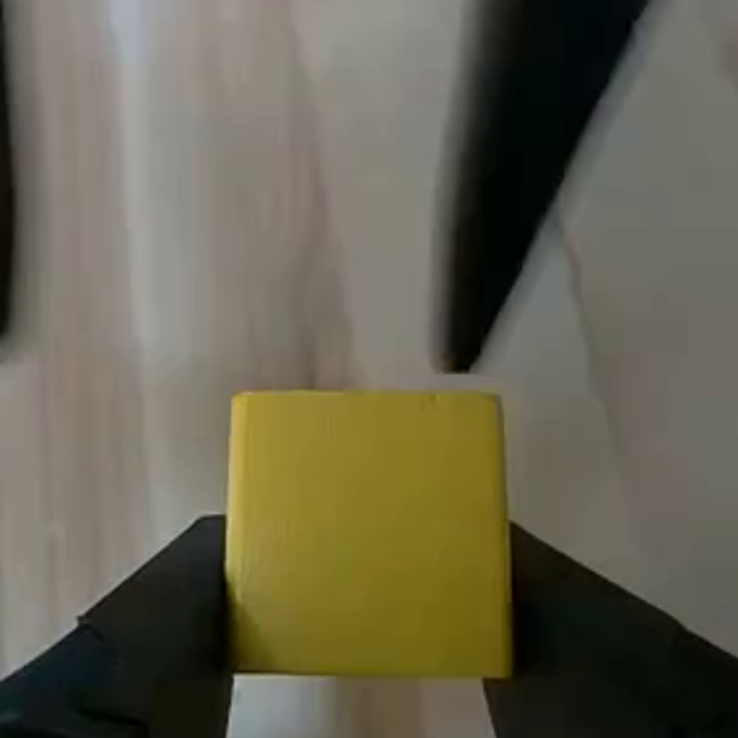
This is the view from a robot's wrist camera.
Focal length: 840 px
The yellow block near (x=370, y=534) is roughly 0.029 meters across.
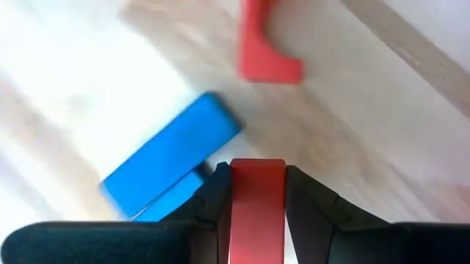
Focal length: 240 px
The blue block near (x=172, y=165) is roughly 0.029 meters across.
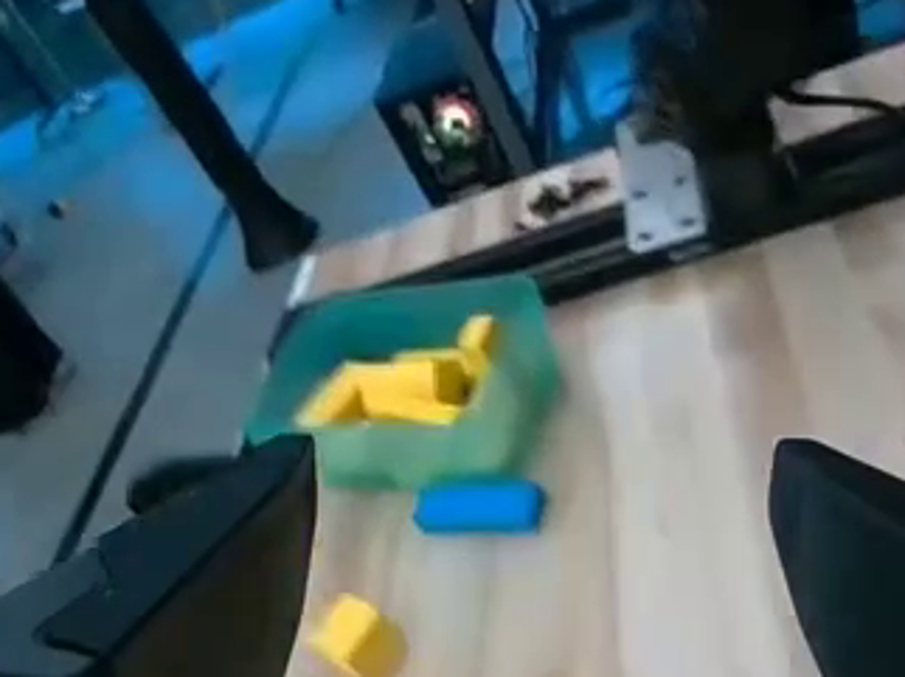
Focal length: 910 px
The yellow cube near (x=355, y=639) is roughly 0.034 meters across.
